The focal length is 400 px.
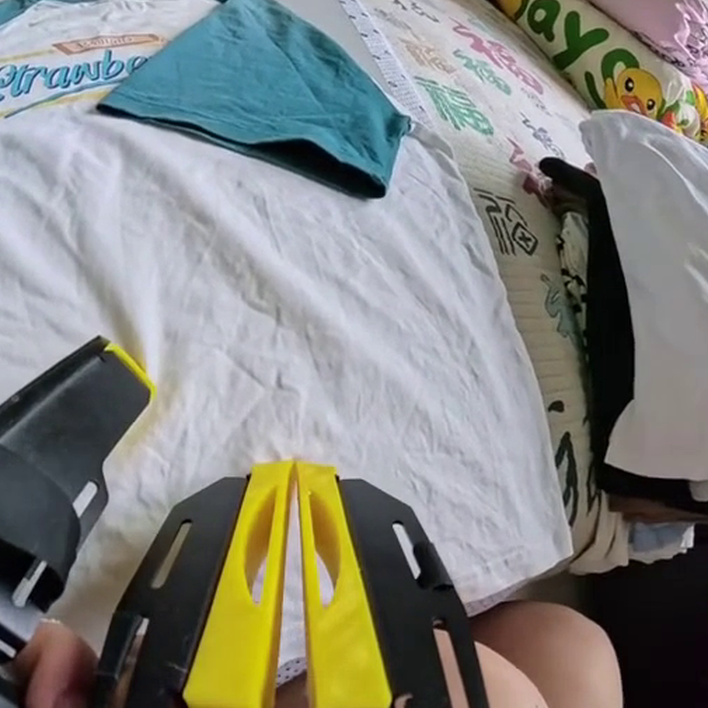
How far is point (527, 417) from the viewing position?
321 millimetres

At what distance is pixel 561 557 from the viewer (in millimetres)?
284

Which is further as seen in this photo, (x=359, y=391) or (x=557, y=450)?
(x=557, y=450)

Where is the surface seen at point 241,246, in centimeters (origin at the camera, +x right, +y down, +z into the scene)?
(-6.9, -7.2, 25.2)

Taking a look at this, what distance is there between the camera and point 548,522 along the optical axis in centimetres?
29.1

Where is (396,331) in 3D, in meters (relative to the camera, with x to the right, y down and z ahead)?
(0.029, -0.016, 0.283)

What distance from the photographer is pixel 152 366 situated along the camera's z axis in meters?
0.196

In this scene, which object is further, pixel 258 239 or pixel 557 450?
pixel 557 450

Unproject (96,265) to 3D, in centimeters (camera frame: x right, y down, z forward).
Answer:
(-14.7, -6.2, 20.5)

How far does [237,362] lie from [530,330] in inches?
12.22

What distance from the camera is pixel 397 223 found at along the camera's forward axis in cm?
33.1

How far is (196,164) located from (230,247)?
0.082m

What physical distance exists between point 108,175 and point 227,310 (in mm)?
136

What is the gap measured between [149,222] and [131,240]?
1.9cm

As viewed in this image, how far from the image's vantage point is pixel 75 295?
0.630 feet

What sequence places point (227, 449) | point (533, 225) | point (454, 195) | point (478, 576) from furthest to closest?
1. point (533, 225)
2. point (454, 195)
3. point (478, 576)
4. point (227, 449)

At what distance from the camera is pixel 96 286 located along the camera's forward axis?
0.655 ft

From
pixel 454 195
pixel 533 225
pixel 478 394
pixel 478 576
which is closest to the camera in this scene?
pixel 478 576

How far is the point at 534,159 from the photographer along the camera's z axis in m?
0.582

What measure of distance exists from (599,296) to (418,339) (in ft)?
0.892

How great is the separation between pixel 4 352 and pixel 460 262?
342 millimetres

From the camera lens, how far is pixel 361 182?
329 millimetres

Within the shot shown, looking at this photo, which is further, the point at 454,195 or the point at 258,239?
the point at 454,195
